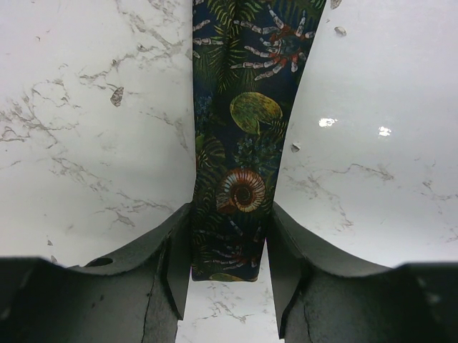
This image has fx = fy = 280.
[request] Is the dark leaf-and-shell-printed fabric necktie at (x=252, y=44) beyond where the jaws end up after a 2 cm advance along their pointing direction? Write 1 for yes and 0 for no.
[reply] 1
